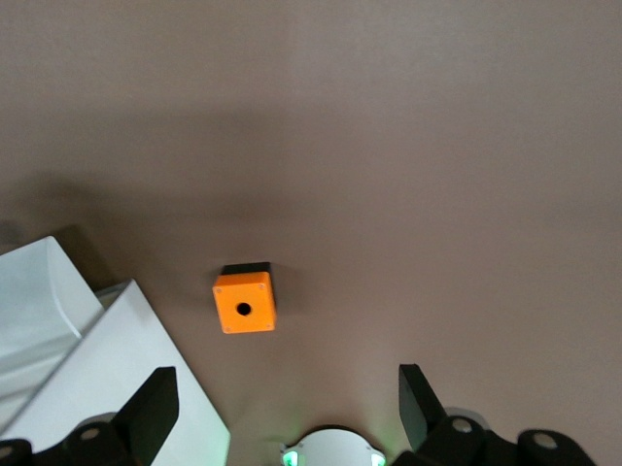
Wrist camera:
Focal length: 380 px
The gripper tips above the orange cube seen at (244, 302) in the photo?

No.

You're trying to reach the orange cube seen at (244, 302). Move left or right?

Hmm, left.

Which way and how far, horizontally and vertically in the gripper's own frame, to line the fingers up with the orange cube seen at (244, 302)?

You'd move 83 millimeters to the left and 78 millimeters down.

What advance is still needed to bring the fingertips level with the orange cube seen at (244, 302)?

Around 361 millimeters to go.

